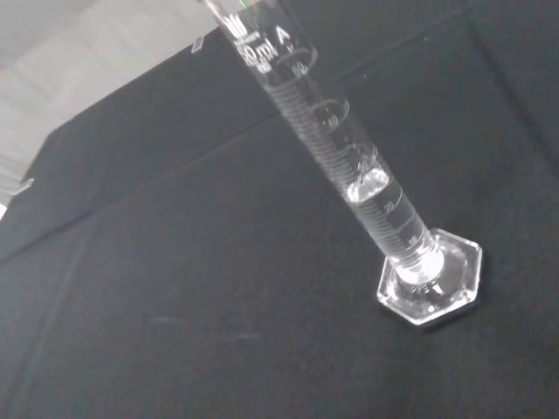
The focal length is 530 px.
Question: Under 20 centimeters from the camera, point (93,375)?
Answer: No

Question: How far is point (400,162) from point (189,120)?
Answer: 33.9 centimeters

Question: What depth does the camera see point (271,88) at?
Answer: 21.1 centimeters

